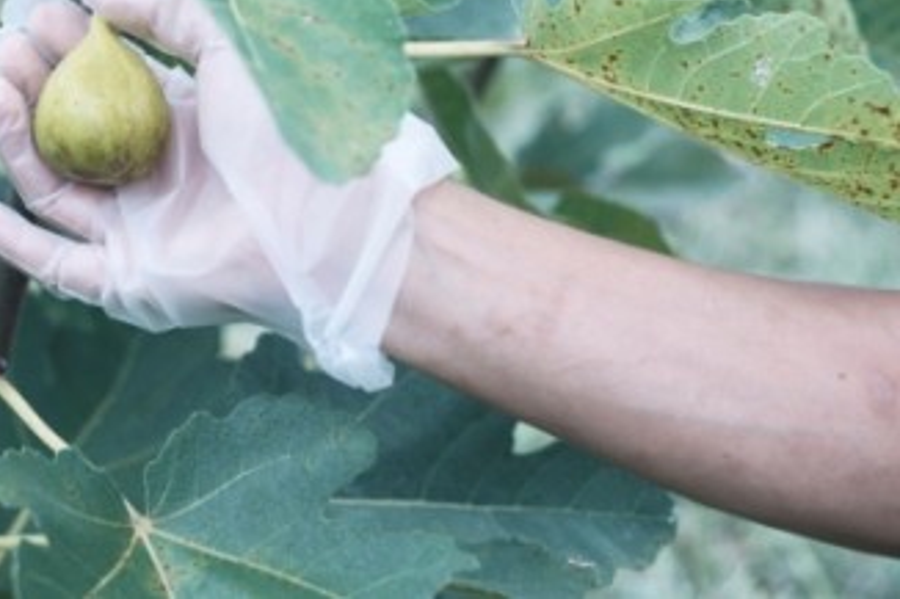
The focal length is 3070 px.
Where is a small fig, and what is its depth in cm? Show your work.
Pixel: (100, 111)
Opposite edges: (100, 17), (103, 183)
Apparent size = √((103 − 100)² + (183 − 17)²) = 166 px
Actual size ≈ 5.6 cm
Distance = focal length × actual size / apparent size = 3070 × 5.6 / 166 = 103.6 cm
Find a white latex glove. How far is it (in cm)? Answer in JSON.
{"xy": [200, 189], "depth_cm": 110.8}
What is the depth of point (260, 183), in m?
1.072
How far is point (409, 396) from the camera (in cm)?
118.3
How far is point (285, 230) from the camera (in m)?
1.070
